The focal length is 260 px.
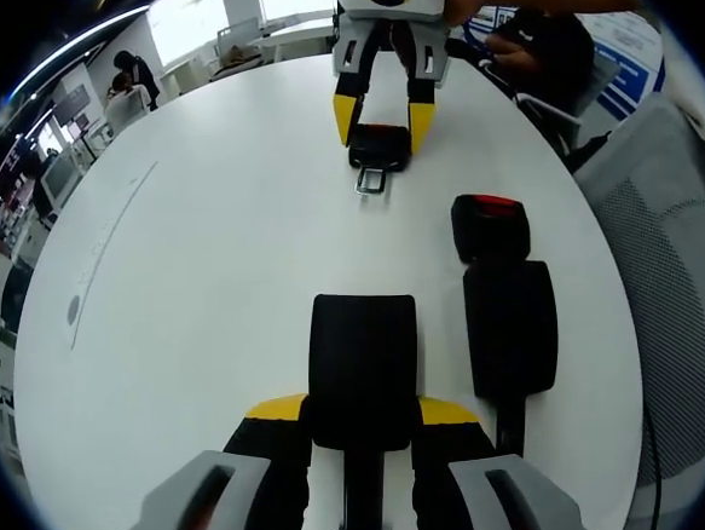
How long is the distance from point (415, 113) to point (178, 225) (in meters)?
0.24

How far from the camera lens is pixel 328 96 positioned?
0.32 m

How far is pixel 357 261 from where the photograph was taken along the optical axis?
170 mm

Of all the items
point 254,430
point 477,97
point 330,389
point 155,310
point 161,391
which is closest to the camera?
point 254,430

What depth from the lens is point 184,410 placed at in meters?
0.12

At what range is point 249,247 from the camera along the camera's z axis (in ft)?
0.60

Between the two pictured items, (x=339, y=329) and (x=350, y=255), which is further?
(x=350, y=255)

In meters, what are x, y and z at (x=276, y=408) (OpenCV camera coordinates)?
(-0.030, 0.056, 0.086)

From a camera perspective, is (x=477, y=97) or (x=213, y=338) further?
(x=477, y=97)

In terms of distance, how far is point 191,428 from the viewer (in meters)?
0.12

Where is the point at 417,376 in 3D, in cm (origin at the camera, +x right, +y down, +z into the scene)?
(3.6, 6.2, 13.0)

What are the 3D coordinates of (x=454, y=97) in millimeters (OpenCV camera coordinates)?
(153, -258, 309)

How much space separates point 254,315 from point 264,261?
0.131 feet

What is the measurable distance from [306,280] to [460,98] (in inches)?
14.12

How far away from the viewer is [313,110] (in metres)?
0.29

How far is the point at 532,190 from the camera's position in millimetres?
199

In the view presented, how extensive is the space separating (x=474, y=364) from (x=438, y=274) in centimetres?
6.4

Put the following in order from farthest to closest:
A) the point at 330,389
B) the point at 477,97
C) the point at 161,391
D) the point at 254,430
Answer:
the point at 477,97 → the point at 161,391 → the point at 330,389 → the point at 254,430

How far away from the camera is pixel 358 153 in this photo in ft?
0.65

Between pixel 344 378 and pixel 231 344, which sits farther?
pixel 231 344

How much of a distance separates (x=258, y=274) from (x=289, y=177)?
0.10 m

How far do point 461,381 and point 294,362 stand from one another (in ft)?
0.32

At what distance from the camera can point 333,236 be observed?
18.2cm
